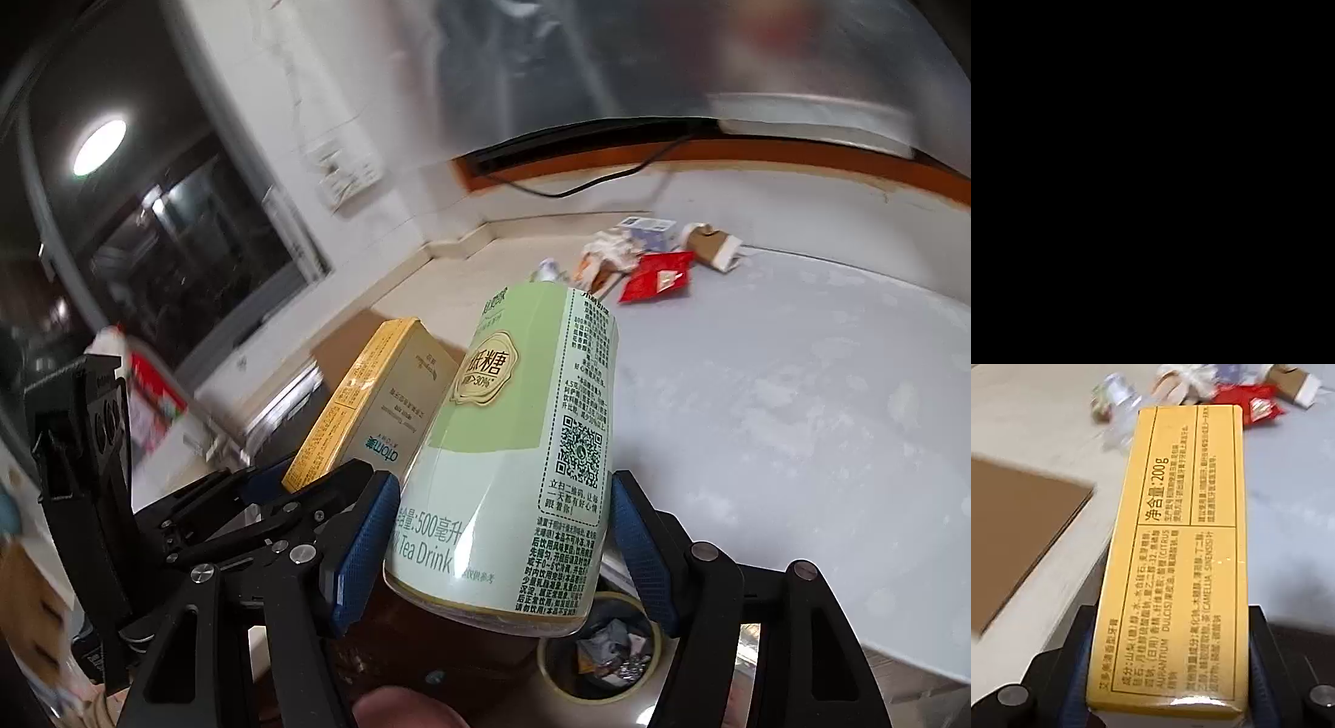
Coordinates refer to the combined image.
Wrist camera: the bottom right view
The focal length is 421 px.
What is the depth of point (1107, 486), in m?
0.383
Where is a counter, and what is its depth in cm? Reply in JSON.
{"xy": [1319, 456], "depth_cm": 43.2}
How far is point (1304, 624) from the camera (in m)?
0.273
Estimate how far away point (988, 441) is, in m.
0.444
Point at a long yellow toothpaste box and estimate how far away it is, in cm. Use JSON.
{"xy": [1175, 552], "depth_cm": 11.1}
